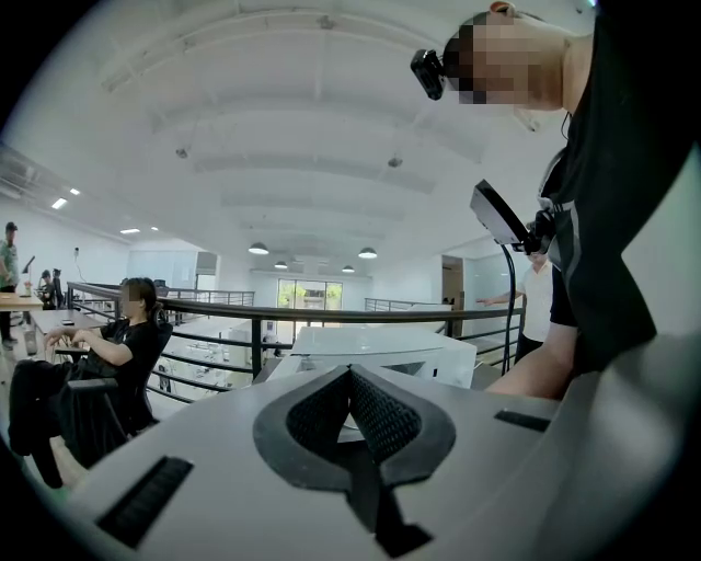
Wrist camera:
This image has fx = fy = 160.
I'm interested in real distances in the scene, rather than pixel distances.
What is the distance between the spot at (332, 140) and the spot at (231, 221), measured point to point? 4.22 m.
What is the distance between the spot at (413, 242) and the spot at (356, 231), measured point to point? 2.31 m.
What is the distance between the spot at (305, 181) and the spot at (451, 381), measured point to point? 4.63 m.
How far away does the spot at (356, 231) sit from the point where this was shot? 6.20 m.
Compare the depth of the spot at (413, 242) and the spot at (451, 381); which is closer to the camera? The spot at (451, 381).
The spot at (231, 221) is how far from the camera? 4.66 m.
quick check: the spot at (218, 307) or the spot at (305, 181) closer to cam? The spot at (218, 307).
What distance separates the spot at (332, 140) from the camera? 2.60 m.
